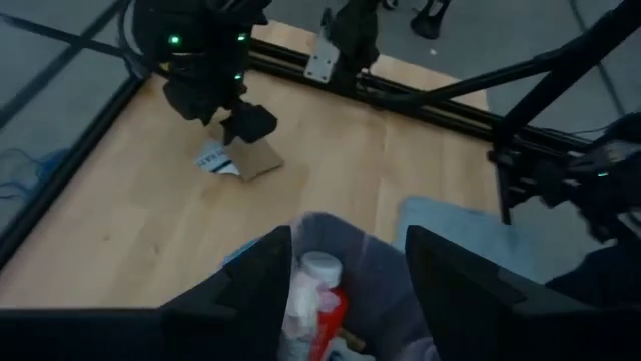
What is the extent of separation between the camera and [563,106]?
2.381m

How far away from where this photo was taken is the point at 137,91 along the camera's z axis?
585 mm

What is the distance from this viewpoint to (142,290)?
425 millimetres

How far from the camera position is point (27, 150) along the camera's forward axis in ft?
4.506

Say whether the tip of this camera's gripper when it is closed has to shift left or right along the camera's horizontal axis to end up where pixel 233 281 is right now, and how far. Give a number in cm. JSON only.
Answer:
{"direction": "left", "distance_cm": 2.8}

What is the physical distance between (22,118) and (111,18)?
0.826 metres

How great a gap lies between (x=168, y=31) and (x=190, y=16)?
0.028 metres

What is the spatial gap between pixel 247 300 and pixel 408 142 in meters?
0.641

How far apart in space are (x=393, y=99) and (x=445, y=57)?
1.991 meters

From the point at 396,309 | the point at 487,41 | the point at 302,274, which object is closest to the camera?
the point at 302,274

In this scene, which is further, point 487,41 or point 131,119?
point 487,41

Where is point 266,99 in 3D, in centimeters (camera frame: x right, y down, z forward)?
(-11.0, -16.5, 64.2)

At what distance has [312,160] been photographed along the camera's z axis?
59.0 cm

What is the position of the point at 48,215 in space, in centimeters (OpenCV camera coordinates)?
(-38.2, 4.4, 44.7)

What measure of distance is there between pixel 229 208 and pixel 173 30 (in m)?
0.262

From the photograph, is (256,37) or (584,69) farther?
(256,37)

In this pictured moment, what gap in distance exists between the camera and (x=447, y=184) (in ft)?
2.069

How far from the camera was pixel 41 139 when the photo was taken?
4.628 feet

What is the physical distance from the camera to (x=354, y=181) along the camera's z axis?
1.926 ft

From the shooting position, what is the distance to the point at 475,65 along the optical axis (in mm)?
2401

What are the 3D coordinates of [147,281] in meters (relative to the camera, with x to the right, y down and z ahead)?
(-0.235, 0.131, 0.432)

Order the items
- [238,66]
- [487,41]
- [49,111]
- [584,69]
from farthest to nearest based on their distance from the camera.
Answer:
1. [487,41]
2. [49,111]
3. [584,69]
4. [238,66]

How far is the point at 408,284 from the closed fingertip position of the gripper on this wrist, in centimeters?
20.4

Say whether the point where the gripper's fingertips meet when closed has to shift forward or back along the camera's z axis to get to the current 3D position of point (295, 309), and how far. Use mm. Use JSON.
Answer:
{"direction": "forward", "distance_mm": 140}

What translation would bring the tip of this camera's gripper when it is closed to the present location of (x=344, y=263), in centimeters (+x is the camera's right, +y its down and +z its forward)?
(1.0, 5.6, 19.6)

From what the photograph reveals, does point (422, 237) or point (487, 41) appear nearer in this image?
point (422, 237)

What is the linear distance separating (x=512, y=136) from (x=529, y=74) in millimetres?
157
